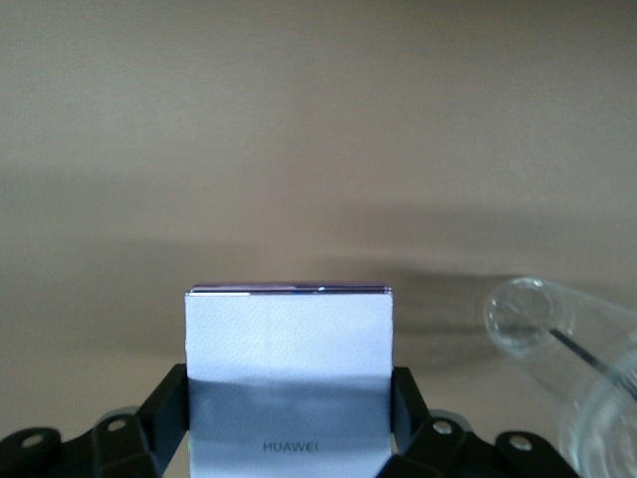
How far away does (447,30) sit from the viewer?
25.8 cm

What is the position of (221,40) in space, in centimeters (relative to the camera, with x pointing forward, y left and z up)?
(25.9, 6.7, 13.6)

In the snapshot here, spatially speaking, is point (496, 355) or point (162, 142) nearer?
point (162, 142)

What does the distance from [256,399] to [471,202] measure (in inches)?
8.36

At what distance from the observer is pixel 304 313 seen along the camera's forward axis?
0.139 metres

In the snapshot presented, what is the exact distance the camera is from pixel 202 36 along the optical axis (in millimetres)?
258

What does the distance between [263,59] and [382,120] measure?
0.092 meters

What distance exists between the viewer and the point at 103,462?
9.5 centimetres

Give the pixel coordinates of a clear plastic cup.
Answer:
(597, 378)

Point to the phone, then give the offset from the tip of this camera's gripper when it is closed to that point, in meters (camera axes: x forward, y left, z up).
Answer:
(288,349), offset (-0.024, 0.001, 0.021)

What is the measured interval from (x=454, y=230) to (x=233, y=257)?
6.50 inches

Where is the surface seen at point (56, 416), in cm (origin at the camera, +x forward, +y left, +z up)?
(31.2, 21.6, -14.4)

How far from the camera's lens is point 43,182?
276mm

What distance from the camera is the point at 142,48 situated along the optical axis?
26.0cm

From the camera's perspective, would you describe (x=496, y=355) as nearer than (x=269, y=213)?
No

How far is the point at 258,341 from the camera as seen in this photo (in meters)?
0.139

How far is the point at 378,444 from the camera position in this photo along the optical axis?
0.140 metres

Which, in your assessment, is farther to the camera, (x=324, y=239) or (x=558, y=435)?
(x=558, y=435)

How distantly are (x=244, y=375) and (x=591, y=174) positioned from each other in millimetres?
281
